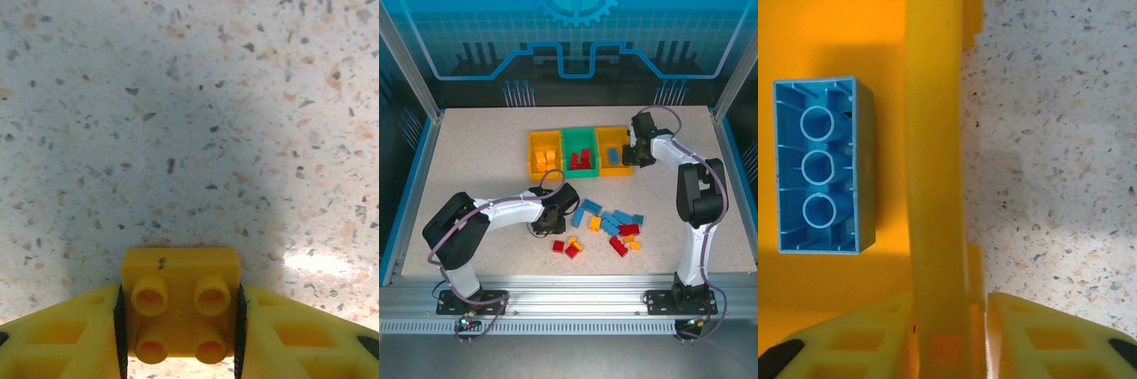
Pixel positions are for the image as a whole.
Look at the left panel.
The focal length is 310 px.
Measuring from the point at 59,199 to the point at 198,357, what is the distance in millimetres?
59

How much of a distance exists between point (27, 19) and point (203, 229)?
71mm

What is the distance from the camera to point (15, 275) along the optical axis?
9.3 centimetres

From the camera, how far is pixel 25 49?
0.246 feet

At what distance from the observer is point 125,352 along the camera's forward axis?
82 millimetres

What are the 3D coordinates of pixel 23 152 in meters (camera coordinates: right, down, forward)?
(-0.046, -0.010, 0.082)

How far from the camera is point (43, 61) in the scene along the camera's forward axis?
76 mm

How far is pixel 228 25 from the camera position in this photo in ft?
0.244

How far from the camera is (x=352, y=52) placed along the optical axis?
0.077 meters

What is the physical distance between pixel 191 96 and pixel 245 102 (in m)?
0.014

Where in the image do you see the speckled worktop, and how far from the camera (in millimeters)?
[162, 118], 80 millimeters

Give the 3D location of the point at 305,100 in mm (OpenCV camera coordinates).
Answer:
(30, -23, 80)

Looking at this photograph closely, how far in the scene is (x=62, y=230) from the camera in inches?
3.50

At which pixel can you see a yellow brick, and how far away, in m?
(181, 272), 0.081 m

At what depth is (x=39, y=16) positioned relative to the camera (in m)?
0.073

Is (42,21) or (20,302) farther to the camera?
(20,302)

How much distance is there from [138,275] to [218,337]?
0.027 metres
